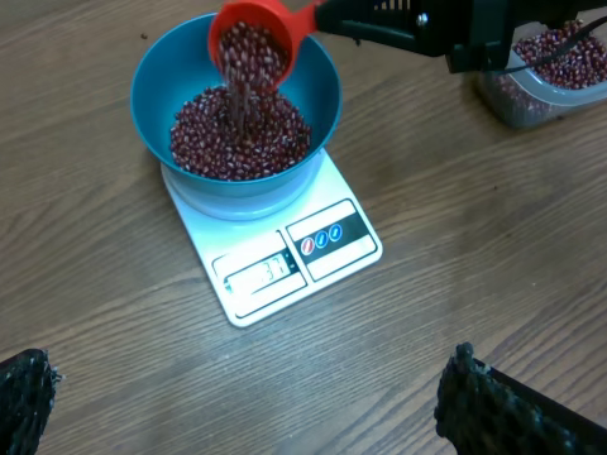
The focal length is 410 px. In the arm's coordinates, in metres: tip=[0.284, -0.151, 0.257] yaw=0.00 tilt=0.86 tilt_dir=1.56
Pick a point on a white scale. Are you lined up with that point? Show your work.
White scale: pixel (283, 240)
Going straight down, the gripper lands at: (245, 395)
Error right in the picture ≈ 0.032 m
Error up in the picture ≈ 0.128 m
Picture right, in the arm's axes = (cos(yaw), sin(yaw)) = (cos(0.00), sin(0.00)) = (1.000, 0.000)
Picture up, in the arm's axes = (-sin(yaw), cos(yaw)) = (0.000, 1.000)
Move = error right × picture right + error up × picture up = 0.032 × (1.000, 0.000) + 0.128 × (0.000, 1.000) = (0.032, 0.128) m
Goal = tip + move = (0.284, -0.151) + (0.032, 0.128) = (0.316, -0.023) m
Length of the move = √(0.032² + 0.128²) = 0.132 m
Lined up (within 0.02 m)? 0.132 ≥ 0.02, so no
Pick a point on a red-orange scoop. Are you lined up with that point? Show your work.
Red-orange scoop: pixel (292, 20)
Going straight down, the gripper lands at: (245, 395)
Error right in the picture ≈ 0.026 m
Error up in the picture ≈ 0.225 m
Picture right, in the arm's axes = (cos(yaw), sin(yaw)) = (cos(0.00), sin(0.00)) = (1.000, 0.000)
Picture up, in the arm's axes = (-sin(yaw), cos(yaw)) = (0.000, 1.000)
Move = error right × picture right + error up × picture up = 0.026 × (1.000, 0.000) + 0.225 × (0.000, 1.000) = (0.026, 0.225) m
Goal = tip + move = (0.284, -0.151) + (0.026, 0.225) = (0.310, 0.074) m
Length of the move = √(0.026² + 0.225²) = 0.226 m
Lined up (within 0.02 m)? 0.226 ≥ 0.02, so no
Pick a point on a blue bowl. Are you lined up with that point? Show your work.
Blue bowl: pixel (177, 71)
Going straight down, the gripper lands at: (245, 395)
Error right in the picture ≈ -0.067 m
Error up in the picture ≈ 0.268 m
Picture right, in the arm's axes = (cos(yaw), sin(yaw)) = (cos(0.00), sin(0.00)) = (1.000, 0.000)
Picture up, in the arm's axes = (-sin(yaw), cos(yaw)) = (0.000, 1.000)
Move = error right × picture right + error up × picture up = -0.067 × (1.000, 0.000) + 0.268 × (0.000, 1.000) = (-0.067, 0.268) m
Goal = tip + move = (0.284, -0.151) + (-0.067, 0.268) = (0.217, 0.117) m
Length of the move = √((-0.067)² + 0.268²) = 0.276 m
Lined up (within 0.02 m)? 0.276 ≥ 0.02, so no
